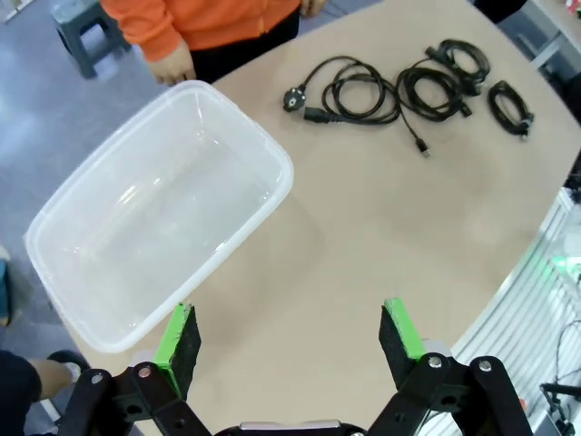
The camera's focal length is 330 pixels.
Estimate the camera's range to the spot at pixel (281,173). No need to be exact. about 398 millimetres
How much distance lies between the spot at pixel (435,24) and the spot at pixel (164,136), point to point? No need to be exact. about 659 millimetres
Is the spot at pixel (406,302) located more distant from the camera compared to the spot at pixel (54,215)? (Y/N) Y
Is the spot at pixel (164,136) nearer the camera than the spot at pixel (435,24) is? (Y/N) Y
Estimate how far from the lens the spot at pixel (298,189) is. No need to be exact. about 503 millimetres
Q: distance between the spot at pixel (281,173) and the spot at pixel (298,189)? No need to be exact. about 108 millimetres
